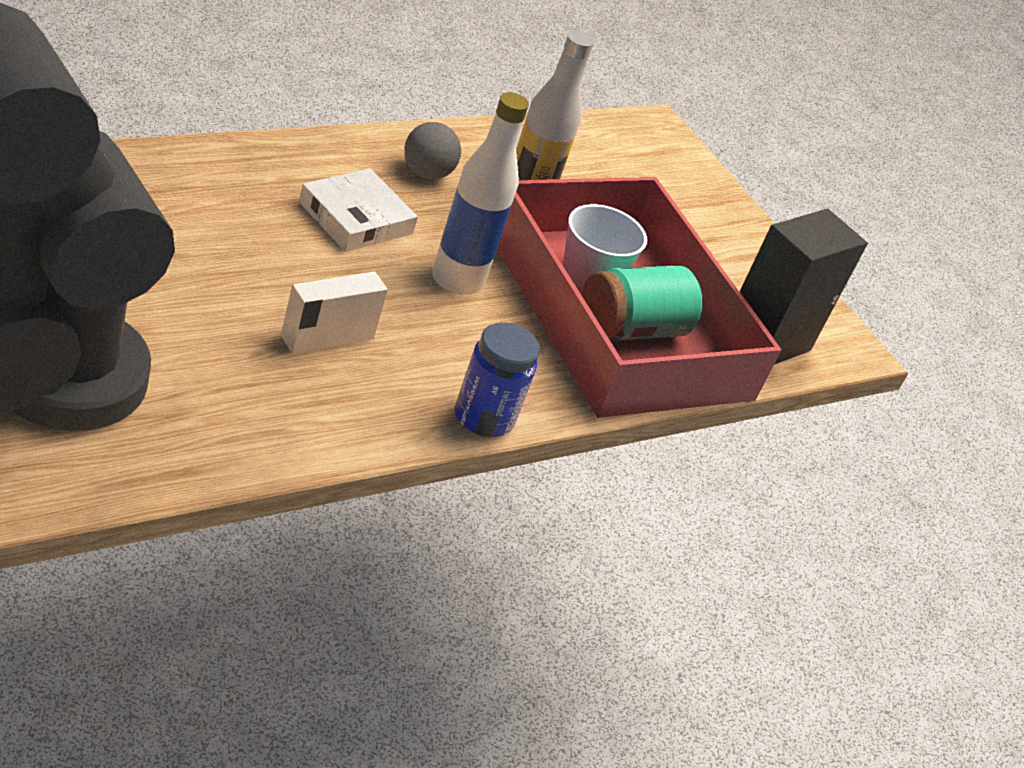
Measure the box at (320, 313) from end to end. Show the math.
Physical size: about 10.0 cm
Opposite edges: (284, 320), (383, 303)
Size in pixels = sqrt((383 - 284)^2 + (320 - 303)^2) = 100 px
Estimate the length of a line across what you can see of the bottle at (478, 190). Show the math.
Physical size: about 5.8 cm
Opposite edges: (458, 184), (511, 201)
Size in pixels = sqrt((511 - 458)^2 + (201 - 184)^2) = 56 px
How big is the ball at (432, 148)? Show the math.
Physical size: about 6.5 cm
Opposite edges: (432, 122), (432, 179)
Size in pixels = 179 - 122 = 57 px
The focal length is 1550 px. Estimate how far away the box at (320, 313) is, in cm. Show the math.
Distance = focal length * physical size / size in pixels = 1550 * 10.0 / 100 = 155.0 cm
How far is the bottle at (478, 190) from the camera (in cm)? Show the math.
Distance = focal length * physical size / size in pixels = 1550 * 5.8 / 56 = 160.5 cm
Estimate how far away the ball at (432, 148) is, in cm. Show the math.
Distance = focal length * physical size / size in pixels = 1550 * 6.5 / 57 = 176.8 cm
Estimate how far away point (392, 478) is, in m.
1.460
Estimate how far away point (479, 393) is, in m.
1.484
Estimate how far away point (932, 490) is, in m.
2.782
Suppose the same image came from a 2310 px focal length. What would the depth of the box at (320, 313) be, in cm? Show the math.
Distance = focal length * physical size / size in pixels = 2310 * 10.0 / 100 = 231.0 cm
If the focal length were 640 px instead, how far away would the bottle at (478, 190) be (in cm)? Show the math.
Distance = focal length * physical size / size in pixels = 640 * 5.8 / 56 = 66.3 cm
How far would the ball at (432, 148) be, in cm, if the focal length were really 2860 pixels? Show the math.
Distance = focal length * physical size / size in pixels = 2860 * 6.5 / 57 = 326.1 cm
